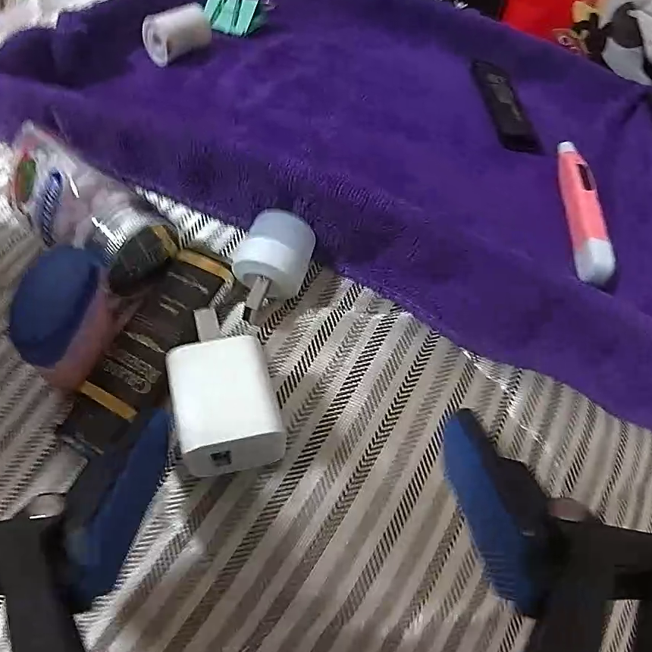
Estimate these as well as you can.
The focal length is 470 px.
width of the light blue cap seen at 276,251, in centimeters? around 2.2 cm
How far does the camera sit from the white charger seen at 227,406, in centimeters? around 10.9 cm
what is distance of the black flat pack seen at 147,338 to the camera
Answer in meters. around 0.135 m
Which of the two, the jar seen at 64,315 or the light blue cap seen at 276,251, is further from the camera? the light blue cap
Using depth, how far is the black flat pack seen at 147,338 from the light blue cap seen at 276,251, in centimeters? around 4.8 cm
